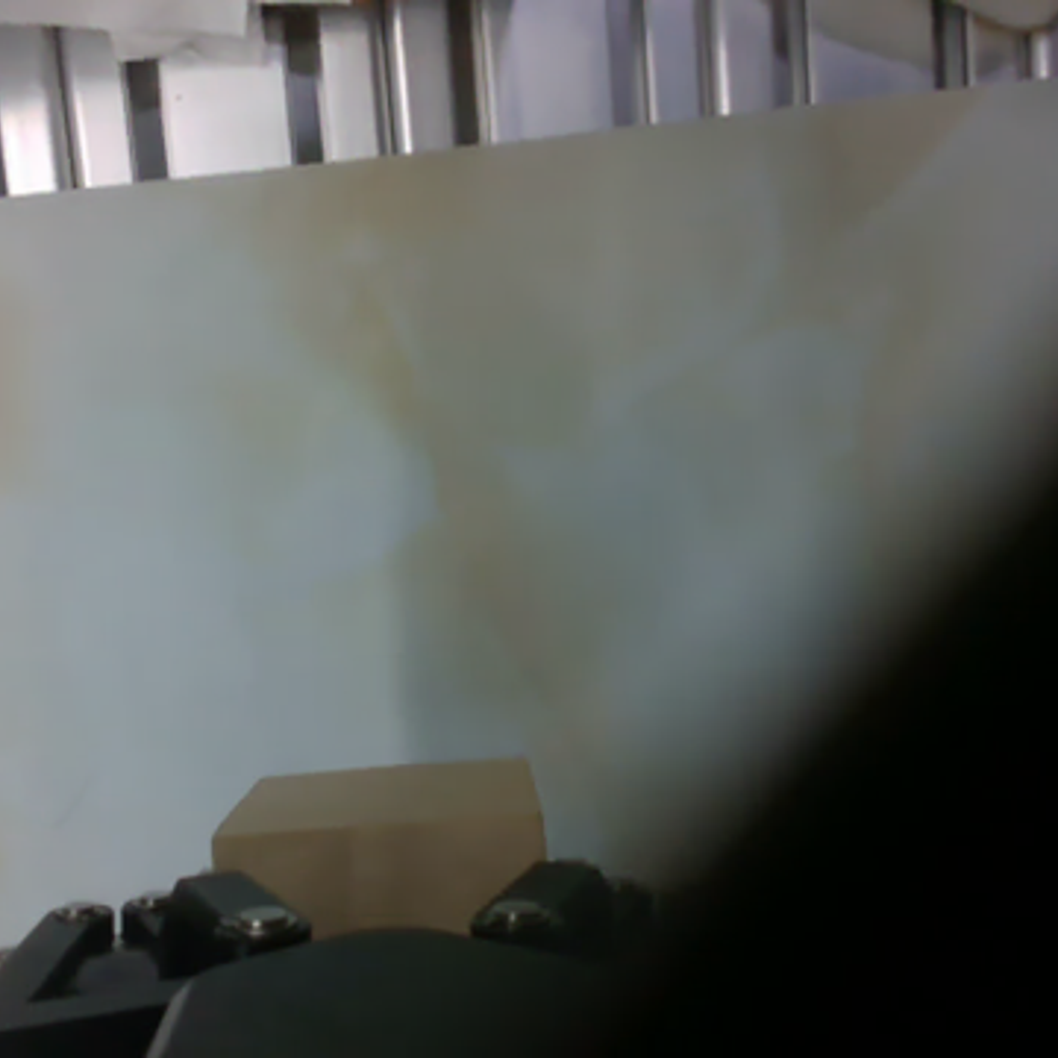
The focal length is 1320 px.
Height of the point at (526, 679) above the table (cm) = 0.0
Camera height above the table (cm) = 33.6
